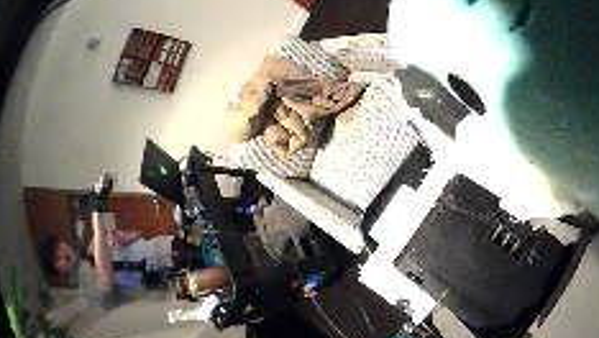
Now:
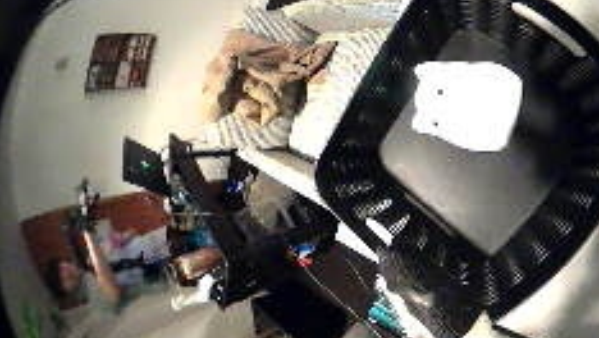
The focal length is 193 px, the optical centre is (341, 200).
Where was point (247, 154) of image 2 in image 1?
[266, 179]
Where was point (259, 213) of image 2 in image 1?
[268, 239]
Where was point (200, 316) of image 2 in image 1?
[191, 330]
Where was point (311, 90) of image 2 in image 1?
[337, 127]
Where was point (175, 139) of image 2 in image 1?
[196, 151]
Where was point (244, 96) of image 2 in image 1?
[275, 122]
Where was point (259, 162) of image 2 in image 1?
[277, 188]
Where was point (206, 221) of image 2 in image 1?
[217, 239]
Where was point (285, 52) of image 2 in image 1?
[320, 86]
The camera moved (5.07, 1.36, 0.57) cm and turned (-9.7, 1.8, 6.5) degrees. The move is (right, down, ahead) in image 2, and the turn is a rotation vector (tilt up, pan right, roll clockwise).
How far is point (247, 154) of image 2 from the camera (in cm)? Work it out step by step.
Same point in image 1: (266, 179)
Lens distortion: too large to triangulate
Depth by eye ≈ 88.9 cm
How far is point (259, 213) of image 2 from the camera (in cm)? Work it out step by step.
Same point in image 1: (268, 239)
Lens distortion: small
Corrected for the turn = (268, 239) rotated by (9.7, -1.8, -6.5) degrees = (266, 214)
Shift in x = 266 - 259 = 7 px, too small to triangulate
Depth by eye ≈ 115.5 cm
